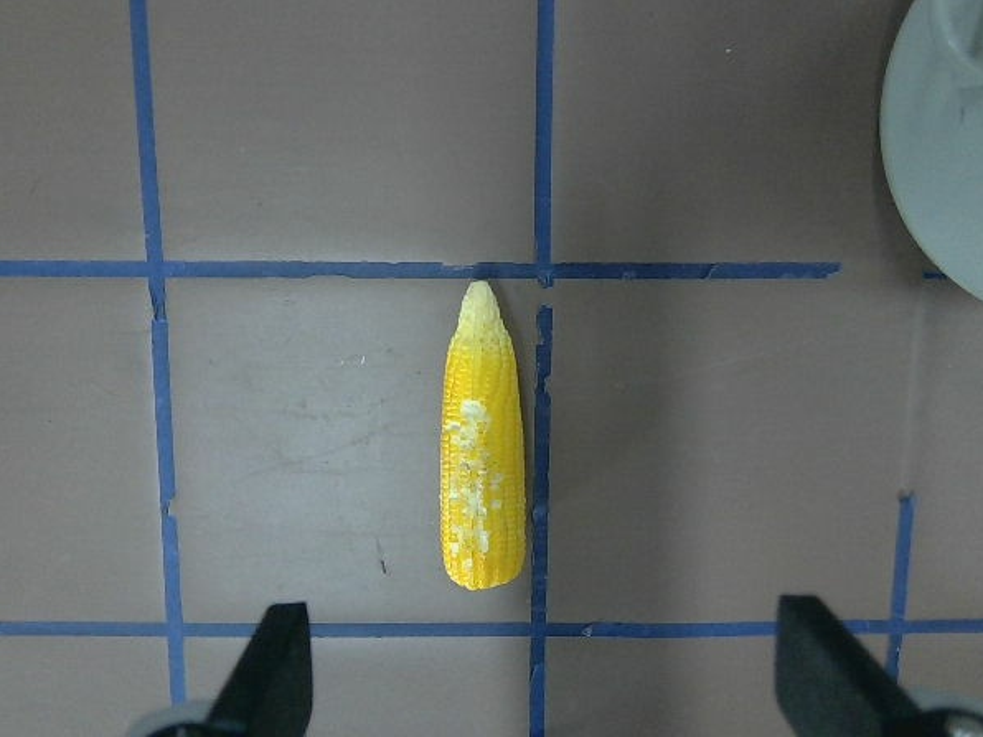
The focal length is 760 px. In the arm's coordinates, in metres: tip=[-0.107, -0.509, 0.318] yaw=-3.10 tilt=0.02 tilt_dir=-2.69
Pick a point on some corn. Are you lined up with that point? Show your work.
Corn: pixel (484, 465)
Going straight down, the gripper lands at: (492, 391)
Error right in the image ≈ -0.007 m
Error up in the image ≈ -0.043 m
Image right, in the arm's axes = (cos(yaw), sin(yaw)) = (cos(-3.10), sin(-3.10)) = (-0.999, -0.042)
Image up, in the arm's axes = (-sin(yaw), cos(yaw)) = (0.042, -0.999)
Move = error right × image right + error up × image up = -0.007 × (-0.999, -0.042) + (-0.043) × (0.042, -0.999) = (0.005, 0.043) m
New position = tip + move = (-0.107, -0.509) + (0.005, 0.043) = (-0.102, -0.466) m
Length of the move = √(0.005² + 0.043²) = 0.043 m
Lined up (within 0.02 m)? 0.043 ≥ 0.02, so no
